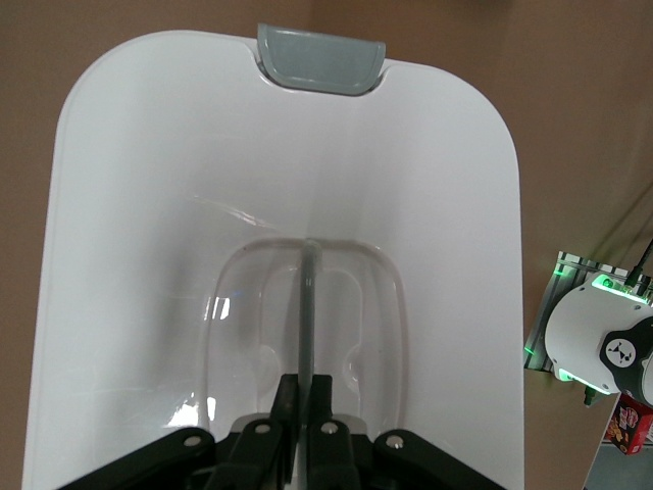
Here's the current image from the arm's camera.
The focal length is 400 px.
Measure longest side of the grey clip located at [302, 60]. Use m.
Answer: 0.054 m
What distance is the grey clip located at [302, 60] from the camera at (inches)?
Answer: 6.9 in
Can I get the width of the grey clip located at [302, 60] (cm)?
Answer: 2.4 cm
